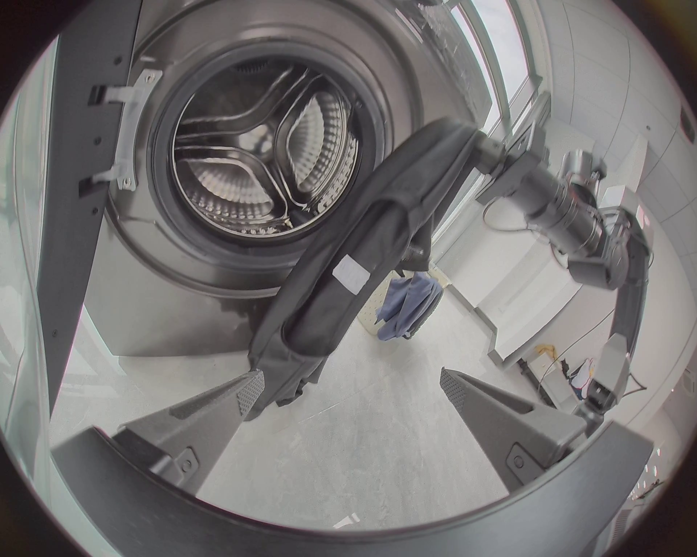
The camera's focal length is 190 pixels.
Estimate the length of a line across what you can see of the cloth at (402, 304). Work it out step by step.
Real size ~ 16.2 cm
Opposite edges: (387, 290), (418, 319)
Size in the image = sqrt((418 - 387)**2 + (319 - 290)**2) = 42 px
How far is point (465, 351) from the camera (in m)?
1.249
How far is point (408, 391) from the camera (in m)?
0.681
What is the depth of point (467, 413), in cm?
6.7
